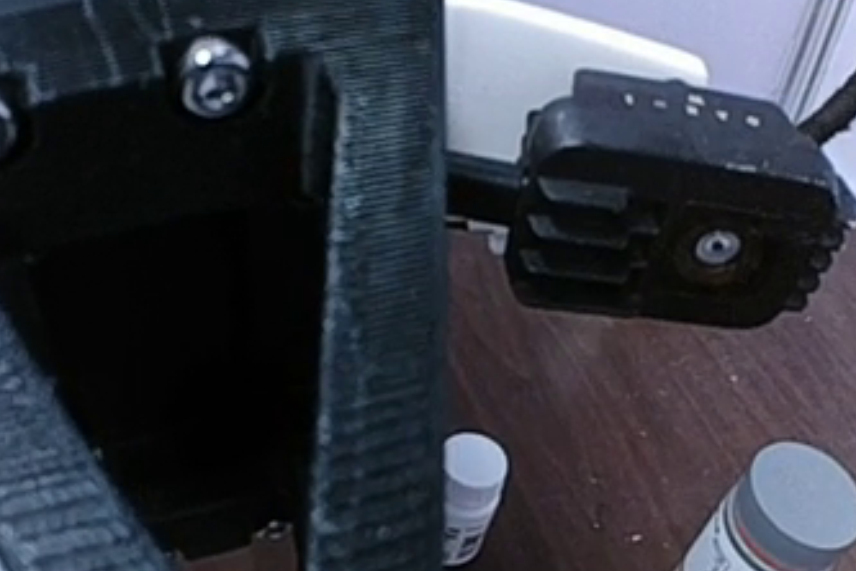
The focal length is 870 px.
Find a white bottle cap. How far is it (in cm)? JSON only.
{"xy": [474, 464], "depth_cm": 35.3}
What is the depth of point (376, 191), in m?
0.070
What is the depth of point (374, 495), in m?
0.061
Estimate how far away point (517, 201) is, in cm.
13.1
